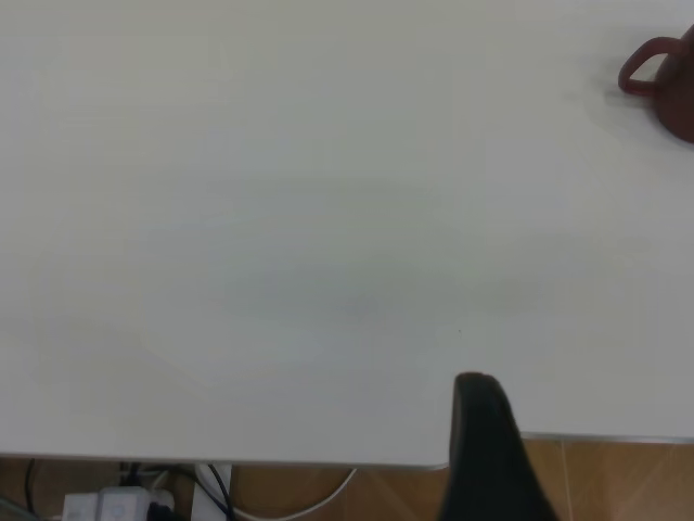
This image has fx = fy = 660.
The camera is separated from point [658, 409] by 48.3 centimeters.
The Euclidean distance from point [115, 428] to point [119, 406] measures 1.5 centimeters.
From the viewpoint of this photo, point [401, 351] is 49.2 centimeters away.
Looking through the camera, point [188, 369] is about 47.9 centimeters away.
